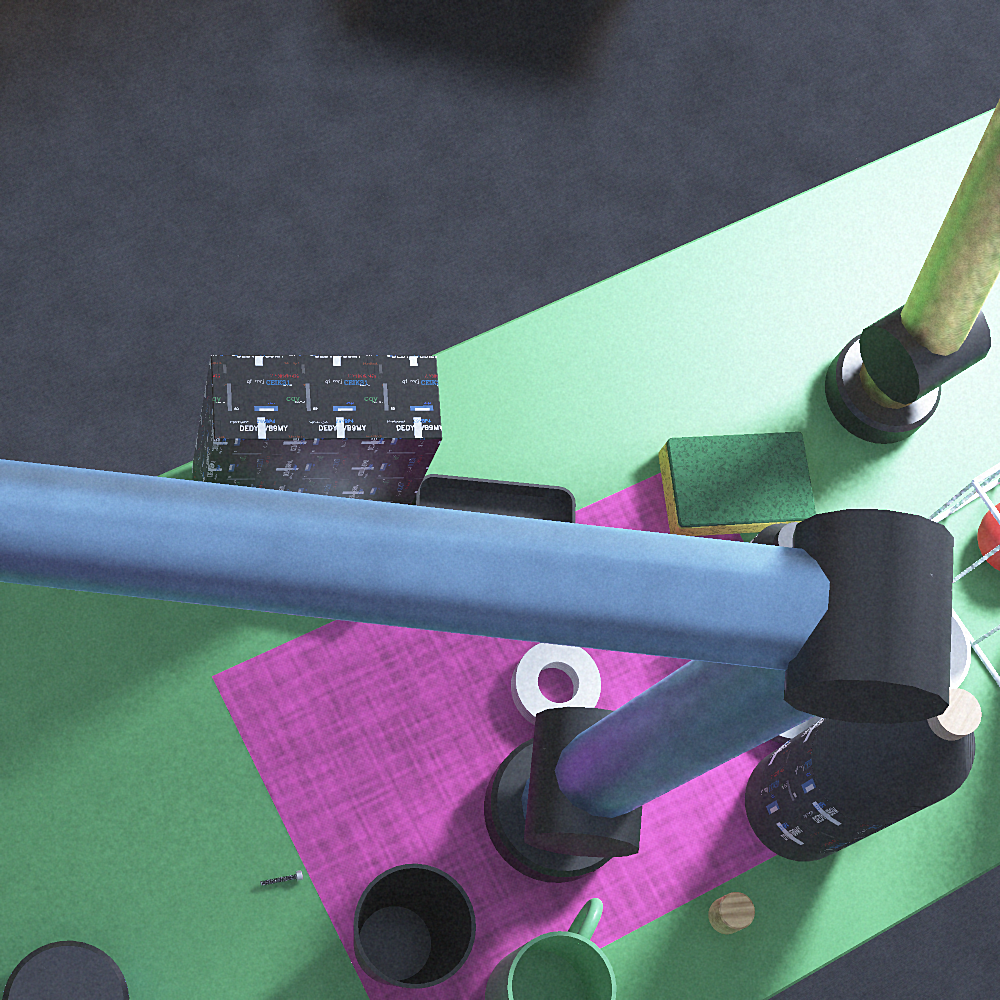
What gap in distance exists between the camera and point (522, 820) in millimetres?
1549

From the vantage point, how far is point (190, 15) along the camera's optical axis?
2.755 metres

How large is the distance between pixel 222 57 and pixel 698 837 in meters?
1.492

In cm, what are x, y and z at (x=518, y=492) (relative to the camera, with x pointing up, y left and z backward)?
(0.6, -1.4, -165.9)

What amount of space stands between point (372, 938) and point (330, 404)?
0.394 meters

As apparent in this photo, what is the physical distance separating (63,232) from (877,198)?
118.1 cm

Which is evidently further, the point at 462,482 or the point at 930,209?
the point at 930,209

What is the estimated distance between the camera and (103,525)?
1052 mm

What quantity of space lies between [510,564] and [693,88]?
1924 mm

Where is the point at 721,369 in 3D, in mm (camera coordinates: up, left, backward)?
(106, -180, -1737)

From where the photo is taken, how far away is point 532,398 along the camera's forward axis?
66.79 inches

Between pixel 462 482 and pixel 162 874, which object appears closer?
pixel 162 874

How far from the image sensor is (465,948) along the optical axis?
1.453m

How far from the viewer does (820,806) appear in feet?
4.876

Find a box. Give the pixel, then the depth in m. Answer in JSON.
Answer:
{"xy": [320, 424], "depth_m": 1.417}

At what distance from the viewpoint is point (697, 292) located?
5.758ft

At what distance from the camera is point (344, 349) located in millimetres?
2647

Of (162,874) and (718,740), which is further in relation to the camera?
(162,874)
